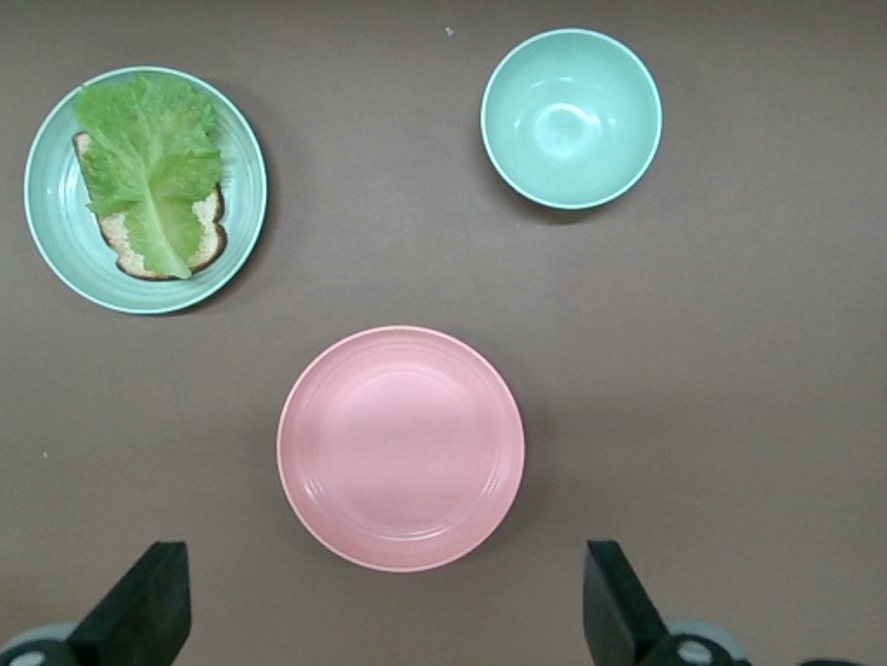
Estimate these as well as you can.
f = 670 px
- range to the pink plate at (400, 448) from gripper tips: 396 mm
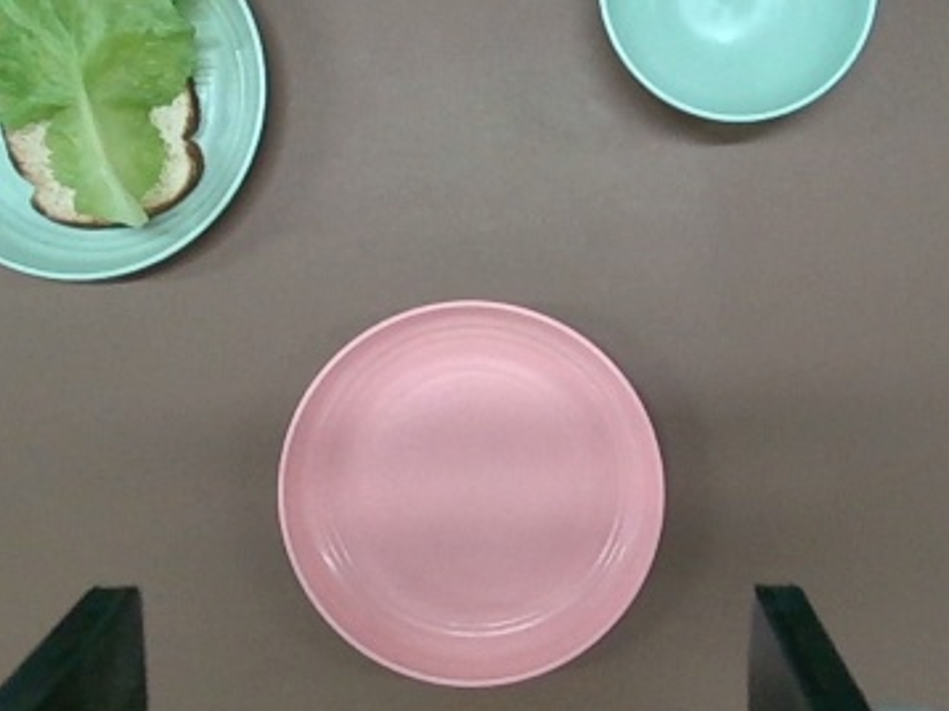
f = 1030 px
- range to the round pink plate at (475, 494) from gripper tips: 391 mm
